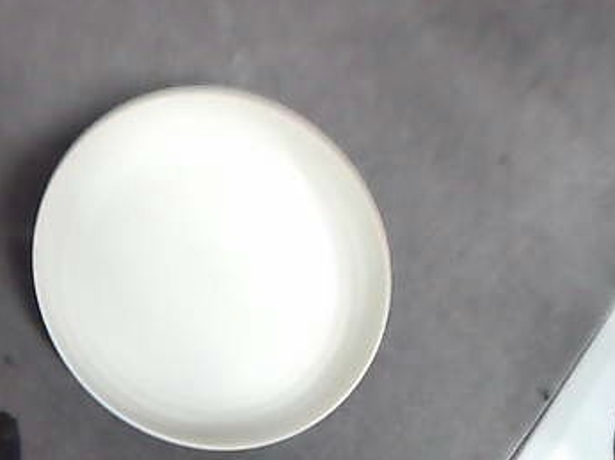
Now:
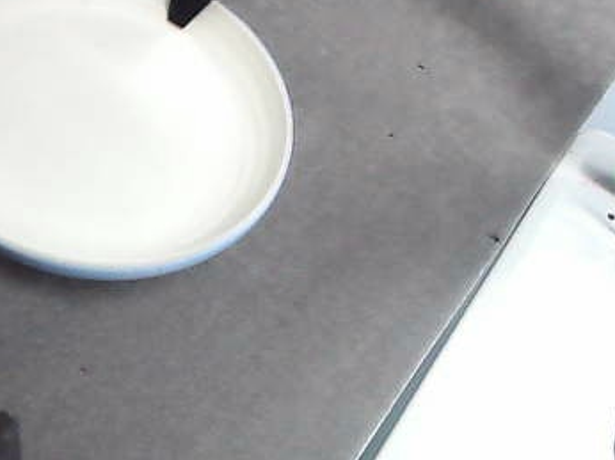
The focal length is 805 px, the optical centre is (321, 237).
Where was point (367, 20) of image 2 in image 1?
[456, 92]
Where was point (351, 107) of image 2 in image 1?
[424, 216]
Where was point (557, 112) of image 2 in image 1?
out of view
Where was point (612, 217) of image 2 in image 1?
out of view
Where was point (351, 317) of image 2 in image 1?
out of view
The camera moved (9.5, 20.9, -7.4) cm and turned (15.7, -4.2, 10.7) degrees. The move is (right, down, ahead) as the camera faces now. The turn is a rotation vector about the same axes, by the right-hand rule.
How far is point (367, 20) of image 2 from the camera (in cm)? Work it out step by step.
Same point in image 1: (456, 92)
Lens distortion: small
With the camera's turn undone = (456, 92) rotated by (-15.7, 4.2, -10.7) degrees = (506, 285)
Parallax in y = 285 - 20 = 265 px
Pixels from centre = 285 - 237 = 48 px
Depth = (focal length * move down - pixels from centre * move ahead) / parallax = (805 * 20.9 - 48 * (-7.4)) / 265 = (16824.5 - (-355.2)) / 265 = 17179.7 / 265 = 64.8 cm
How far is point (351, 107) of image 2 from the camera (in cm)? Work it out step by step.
Same point in image 1: (424, 216)
Lens distortion: small
With the camera's turn undone = (424, 216) rotated by (-15.7, 4.2, -10.7) degrees = (504, 415)
Parallax in y = 415 - 107 = 308 px
Pixels from centre = 415 - 237 = 178 px
Depth = (focal length * move down - pixels from centre * move ahead) / parallax = (805 * 20.9 - 178 * (-7.4)) / 308 = (16824.5 - (-1317.2)) / 308 = 18141.7 / 308 = 58.9 cm
